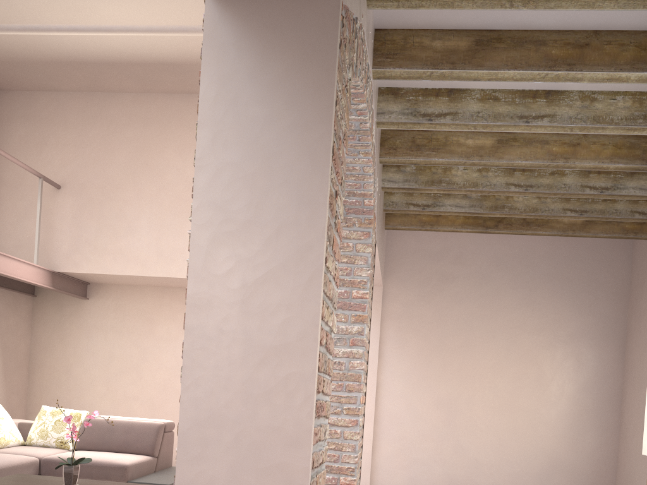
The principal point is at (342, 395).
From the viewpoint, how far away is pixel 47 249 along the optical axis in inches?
255

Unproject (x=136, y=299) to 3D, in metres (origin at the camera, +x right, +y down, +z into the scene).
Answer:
(-2.55, -1.18, 7.08)

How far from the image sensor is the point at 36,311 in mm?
7207

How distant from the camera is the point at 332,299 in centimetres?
190

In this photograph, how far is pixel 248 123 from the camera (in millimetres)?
1611

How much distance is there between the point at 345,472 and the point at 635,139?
2869 millimetres

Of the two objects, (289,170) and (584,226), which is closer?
(289,170)

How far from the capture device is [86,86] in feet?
20.6

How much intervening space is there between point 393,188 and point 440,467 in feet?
9.68

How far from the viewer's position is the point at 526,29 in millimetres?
2724

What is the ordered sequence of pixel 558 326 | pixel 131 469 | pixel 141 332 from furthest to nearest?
pixel 141 332 → pixel 558 326 → pixel 131 469

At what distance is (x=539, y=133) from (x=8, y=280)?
6.01 meters

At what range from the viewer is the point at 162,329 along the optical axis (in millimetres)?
7052

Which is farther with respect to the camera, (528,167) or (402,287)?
(402,287)

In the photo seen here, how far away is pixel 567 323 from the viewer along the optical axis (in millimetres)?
5932

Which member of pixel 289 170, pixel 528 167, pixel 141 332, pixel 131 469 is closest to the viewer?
pixel 289 170

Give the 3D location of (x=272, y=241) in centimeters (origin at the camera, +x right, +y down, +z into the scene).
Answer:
(-20, -43, 161)

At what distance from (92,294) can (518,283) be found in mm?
5084

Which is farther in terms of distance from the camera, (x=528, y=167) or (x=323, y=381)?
(x=528, y=167)

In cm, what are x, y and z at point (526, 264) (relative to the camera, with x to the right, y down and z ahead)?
(191, -136, 597)

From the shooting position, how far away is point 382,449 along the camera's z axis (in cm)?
612

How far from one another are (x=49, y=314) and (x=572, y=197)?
612 cm

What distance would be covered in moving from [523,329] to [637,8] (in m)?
3.89
